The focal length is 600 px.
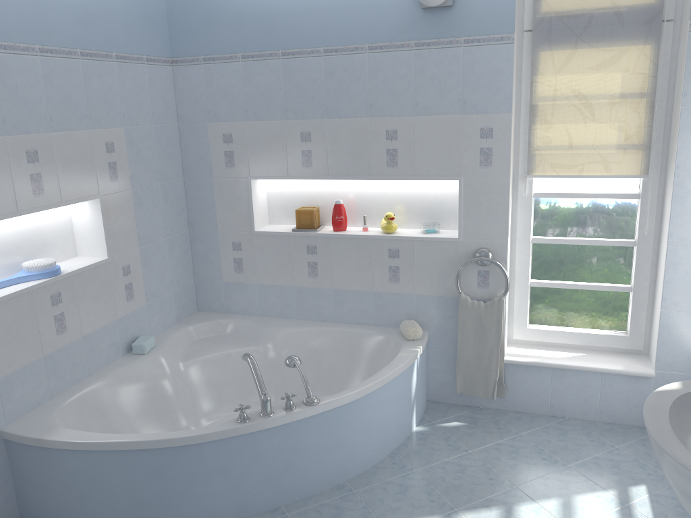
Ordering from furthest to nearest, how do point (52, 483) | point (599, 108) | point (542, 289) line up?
point (542, 289), point (599, 108), point (52, 483)

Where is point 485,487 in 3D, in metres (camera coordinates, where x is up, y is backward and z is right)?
(-1.06, -2.77, 0.65)

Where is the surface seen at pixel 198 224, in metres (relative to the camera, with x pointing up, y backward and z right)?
(0.22, -3.81, -0.94)

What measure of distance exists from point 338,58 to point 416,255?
1.17m

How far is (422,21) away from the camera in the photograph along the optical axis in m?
3.07

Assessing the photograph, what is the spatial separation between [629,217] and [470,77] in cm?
113

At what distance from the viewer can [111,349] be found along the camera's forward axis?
3196 mm

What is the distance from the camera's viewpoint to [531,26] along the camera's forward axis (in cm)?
308

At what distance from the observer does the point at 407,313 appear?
11.5 ft

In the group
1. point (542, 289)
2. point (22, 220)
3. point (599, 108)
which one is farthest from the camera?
point (542, 289)

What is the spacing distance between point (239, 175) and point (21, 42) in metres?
1.36

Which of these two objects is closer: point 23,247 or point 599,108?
point 23,247

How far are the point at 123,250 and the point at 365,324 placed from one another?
1.44m

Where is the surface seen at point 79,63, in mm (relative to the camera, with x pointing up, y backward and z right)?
(944, -2890, -1286)

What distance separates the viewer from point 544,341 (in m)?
3.47

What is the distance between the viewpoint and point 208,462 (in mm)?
2517

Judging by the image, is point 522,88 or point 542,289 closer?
point 522,88

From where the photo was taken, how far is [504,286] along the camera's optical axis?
10.7ft

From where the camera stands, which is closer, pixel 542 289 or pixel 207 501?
pixel 207 501

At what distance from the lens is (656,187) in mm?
3078

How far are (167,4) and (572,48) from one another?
228 cm

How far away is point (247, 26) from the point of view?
3.37m

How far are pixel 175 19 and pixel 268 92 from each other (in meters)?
0.72
